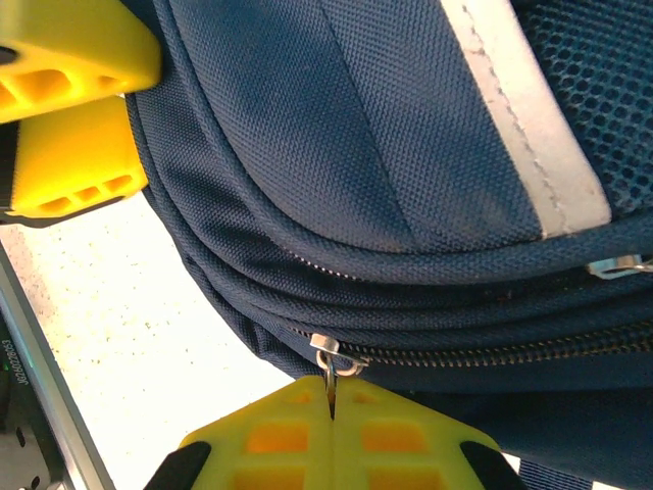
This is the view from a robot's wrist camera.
Q: What's the as-the-crow-flies distance from pixel [555, 293] to pixel [2, 309] in millimetres?
A: Going straight from pixel [555, 293] to pixel [2, 309] covers 406 millimeters.
Q: Next, the distance between pixel [185, 461] and pixel [279, 439]. Use millimetres.
A: Measured point to point, pixel [185, 461] and pixel [279, 439] are 16 millimeters apart.
Q: Out of pixel [172, 352] and pixel [521, 343], which is closer in?
A: Looking at pixel [172, 352] and pixel [521, 343], the camera sits closer to pixel [521, 343].
Q: What's the distance from my viewpoint to pixel [283, 305] in millimetres?
A: The depth at pixel [283, 305] is 92 millimeters.
